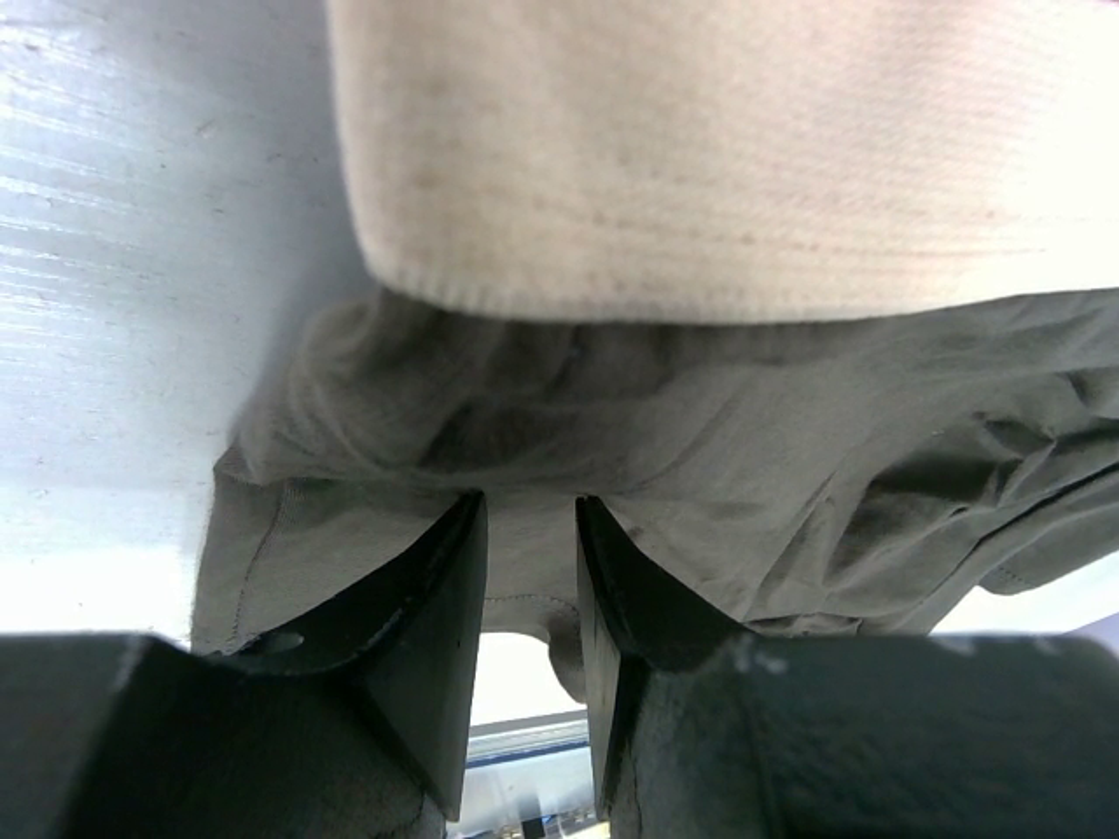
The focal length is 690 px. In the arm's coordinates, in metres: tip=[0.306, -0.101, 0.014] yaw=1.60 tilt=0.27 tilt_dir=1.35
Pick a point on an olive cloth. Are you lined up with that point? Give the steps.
Olive cloth: pixel (700, 437)
Where the gripper would land: (531, 501)
Gap right in the image ≈ 0.036 m
Gap up in the image ≈ 0.014 m
Image right, in the arm's axes = (cos(yaw), sin(yaw)) = (cos(1.60), sin(1.60)) = (-0.029, 1.000)
Image up, in the arm's axes = (-sin(yaw), cos(yaw)) = (-1.000, -0.029)
Move = gap right · image right + gap up · image up = 0.036 · (-0.029, 1.000) + 0.014 · (-1.000, -0.029) = (-0.015, 0.036) m
Goal = tip + move = (0.306, -0.101) + (-0.015, 0.036) = (0.291, -0.065) m
Length of the move = √((-0.015)² + 0.036²) = 0.039 m
Lined up (within 0.02 m)? 0.039 ≥ 0.02, so no
